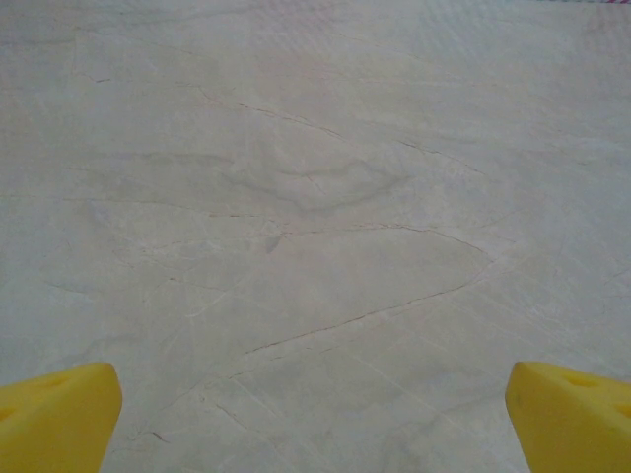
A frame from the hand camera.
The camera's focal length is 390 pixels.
Input: How far back from the lens is the spot at pixel [485, 23]?
A) 32.3 centimeters B) 10.4 centimeters C) 18.3 centimeters
Output: A
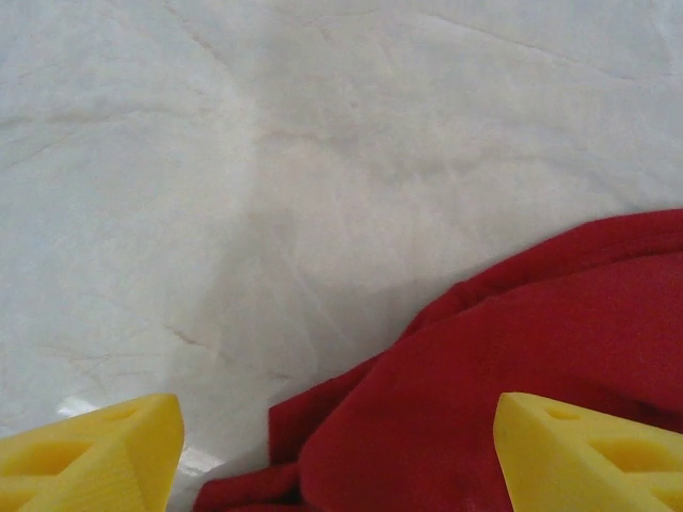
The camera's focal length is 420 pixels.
Input: How far back from the lens is the spot at pixel [679, 337]?
A) 23.3 centimeters B) 36.1 centimeters C) 15.0 centimeters D) 55.9 centimeters
Output: C
